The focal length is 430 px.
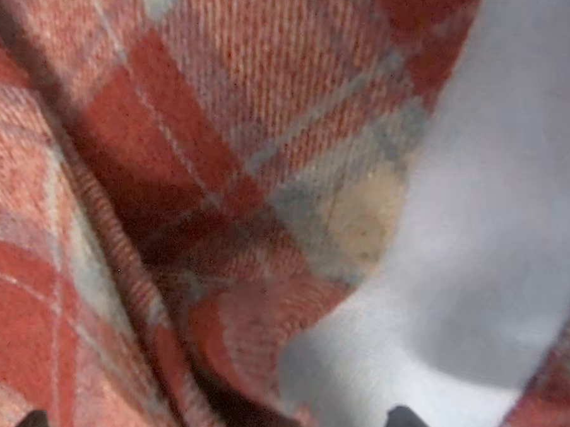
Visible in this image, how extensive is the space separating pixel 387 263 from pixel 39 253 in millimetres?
94

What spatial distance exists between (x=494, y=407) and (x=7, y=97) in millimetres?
146

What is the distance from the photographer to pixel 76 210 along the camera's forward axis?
9.9 cm

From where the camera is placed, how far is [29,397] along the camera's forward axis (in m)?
0.120

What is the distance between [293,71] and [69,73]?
0.059 metres

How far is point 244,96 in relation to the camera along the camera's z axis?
0.336 feet

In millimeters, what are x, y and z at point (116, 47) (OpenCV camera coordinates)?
(-42, -39, 99)

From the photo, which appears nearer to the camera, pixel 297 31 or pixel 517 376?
pixel 297 31

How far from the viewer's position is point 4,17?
10.2 centimetres

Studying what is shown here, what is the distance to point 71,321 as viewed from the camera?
0.107 meters

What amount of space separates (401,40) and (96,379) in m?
0.109

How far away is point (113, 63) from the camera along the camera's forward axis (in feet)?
0.328

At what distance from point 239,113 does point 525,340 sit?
87 millimetres

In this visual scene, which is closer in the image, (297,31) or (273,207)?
(297,31)

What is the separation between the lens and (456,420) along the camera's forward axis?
12.6 cm

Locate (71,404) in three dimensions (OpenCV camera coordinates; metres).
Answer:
(-0.060, 0.050, 0.113)

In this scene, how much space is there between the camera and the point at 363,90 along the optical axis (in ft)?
0.348

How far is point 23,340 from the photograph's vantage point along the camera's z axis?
11.7cm

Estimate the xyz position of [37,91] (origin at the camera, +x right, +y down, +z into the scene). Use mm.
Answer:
(-67, -31, 104)
